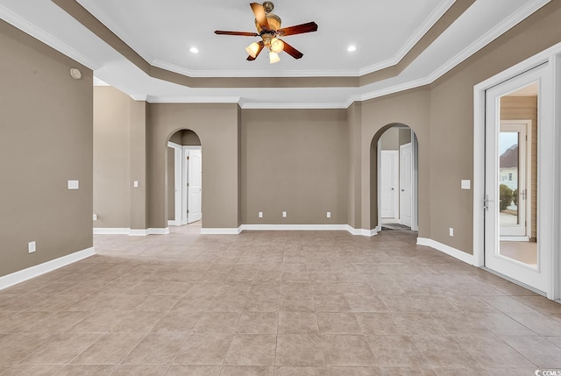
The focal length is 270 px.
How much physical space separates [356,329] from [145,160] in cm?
558

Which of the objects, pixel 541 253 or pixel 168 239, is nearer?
pixel 541 253

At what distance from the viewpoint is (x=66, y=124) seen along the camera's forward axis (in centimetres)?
384

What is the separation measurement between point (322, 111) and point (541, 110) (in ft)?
14.1

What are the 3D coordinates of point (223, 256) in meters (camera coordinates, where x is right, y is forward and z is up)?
(-0.92, 4.30, -1.10)

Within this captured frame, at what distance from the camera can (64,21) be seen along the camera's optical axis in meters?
3.13

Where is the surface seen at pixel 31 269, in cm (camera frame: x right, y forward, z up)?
(-308, 331, -101)

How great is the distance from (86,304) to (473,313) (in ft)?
11.8

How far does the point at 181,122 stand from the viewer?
6133mm

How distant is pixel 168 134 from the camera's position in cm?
618

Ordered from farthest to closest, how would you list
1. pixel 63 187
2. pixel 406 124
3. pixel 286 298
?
pixel 406 124
pixel 63 187
pixel 286 298

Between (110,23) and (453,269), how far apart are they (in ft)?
18.8

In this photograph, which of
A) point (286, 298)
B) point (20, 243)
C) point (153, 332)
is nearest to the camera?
point (153, 332)

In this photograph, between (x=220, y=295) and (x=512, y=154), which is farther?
(x=512, y=154)

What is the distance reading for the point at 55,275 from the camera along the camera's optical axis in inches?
134

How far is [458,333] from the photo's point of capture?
2055 millimetres

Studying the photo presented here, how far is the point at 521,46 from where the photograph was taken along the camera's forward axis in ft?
9.80

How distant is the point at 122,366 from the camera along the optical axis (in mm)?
1696

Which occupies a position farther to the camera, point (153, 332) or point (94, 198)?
point (94, 198)

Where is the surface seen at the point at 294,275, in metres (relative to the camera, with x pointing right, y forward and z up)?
(0.17, 3.38, -1.11)

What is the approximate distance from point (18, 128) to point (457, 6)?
531 centimetres

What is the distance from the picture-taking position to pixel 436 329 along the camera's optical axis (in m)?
2.11

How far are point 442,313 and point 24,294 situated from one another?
4.15m
